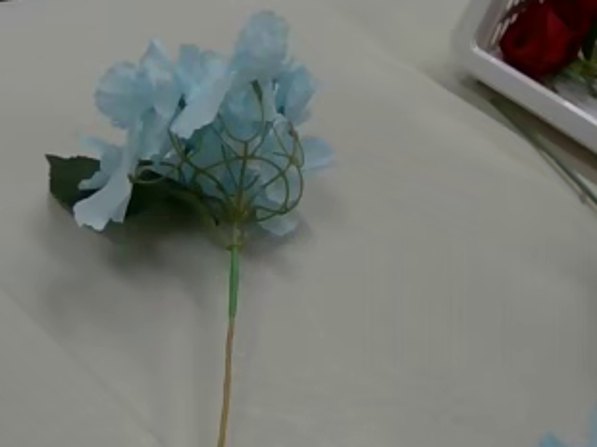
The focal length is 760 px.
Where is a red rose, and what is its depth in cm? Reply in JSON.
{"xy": [534, 41], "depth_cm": 73.0}
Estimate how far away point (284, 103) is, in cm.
41.3
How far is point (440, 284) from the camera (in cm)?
48.7
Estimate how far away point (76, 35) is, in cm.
55.5
